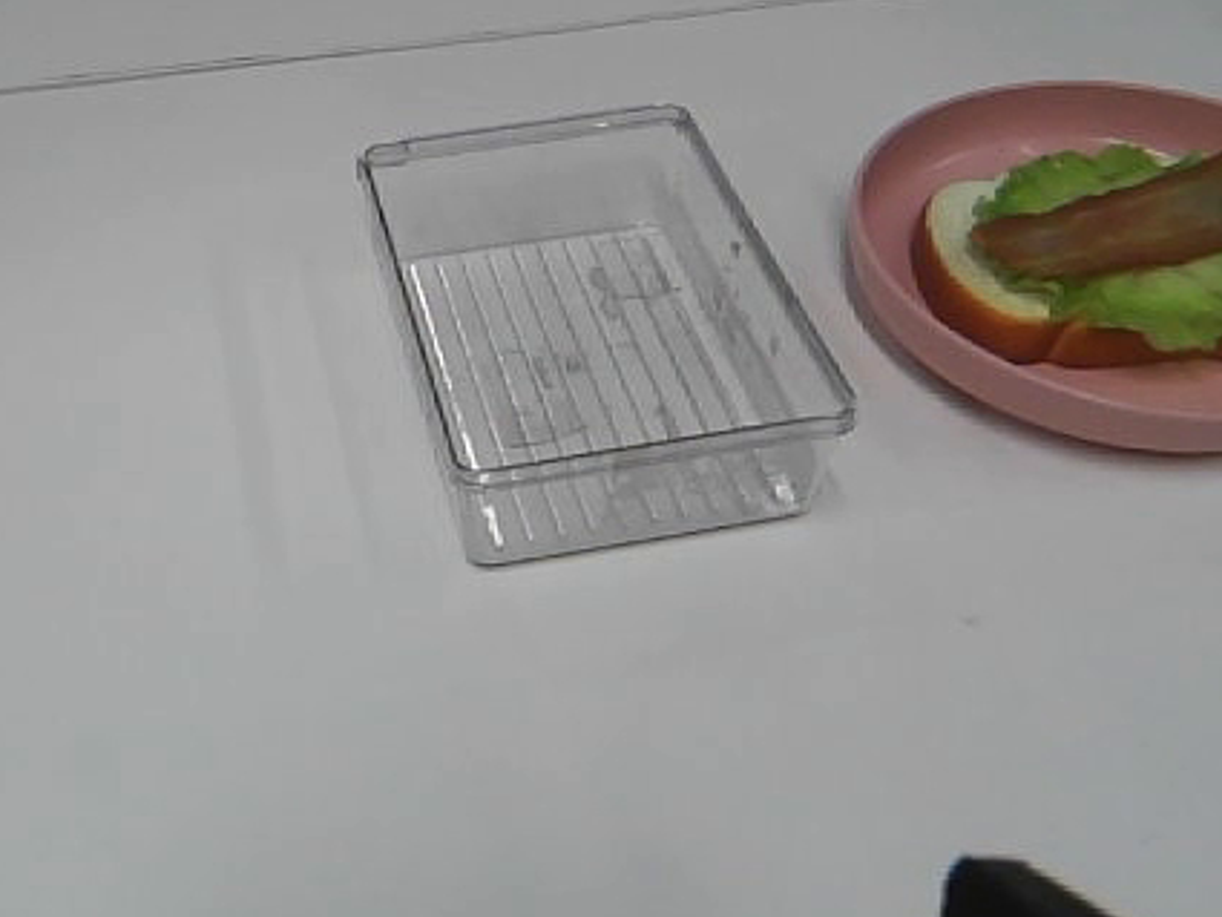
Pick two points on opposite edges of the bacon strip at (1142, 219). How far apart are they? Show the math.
True size ≈ 3.0 cm
Edges: (1133, 188), (1156, 262)
Apparent size = √((1156 − 1133)² + (262 − 188)²) = 77 px
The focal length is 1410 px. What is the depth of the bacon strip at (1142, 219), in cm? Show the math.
Distance from the camera = focal length × true size ÷ apparent size = 1410 × 3.0 ÷ 77 = 54.9 cm
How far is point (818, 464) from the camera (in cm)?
46.8
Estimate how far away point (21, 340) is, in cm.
55.5
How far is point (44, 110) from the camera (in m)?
0.663
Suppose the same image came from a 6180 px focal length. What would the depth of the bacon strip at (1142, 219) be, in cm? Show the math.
Distance from the camera = focal length × true size ÷ apparent size = 6180 × 3.0 ÷ 77 = 240.8 cm
